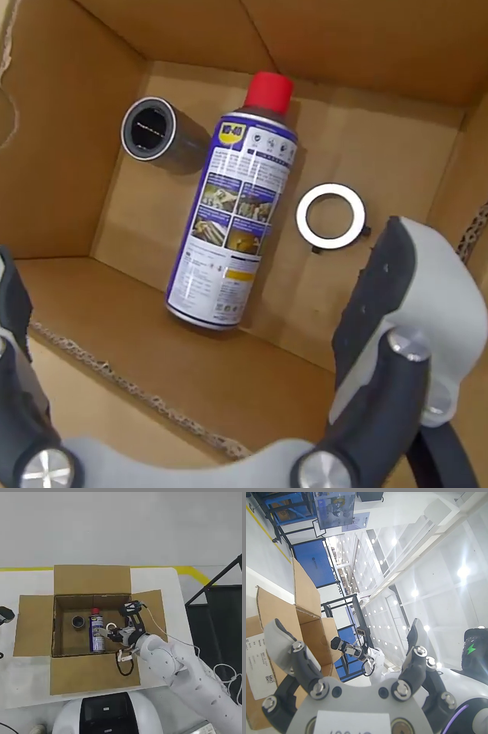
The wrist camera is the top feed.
Tell me how wide the can at x=233, y=196 is. Reply in plain English.
Answer:
My estimate is 59 millimeters.
Guess how far the can at x=233, y=196 is from the lens. Reply in plain English.
Answer:
Somewhere near 267 millimeters.
How long is the can at x=233, y=196 physically? Reply in plain English.
Answer:
Somewhere around 200 millimeters.
Distance of the cylinder at x=151, y=127 from the lens? Reply in plain English.
Answer:
302 millimeters, roughly.
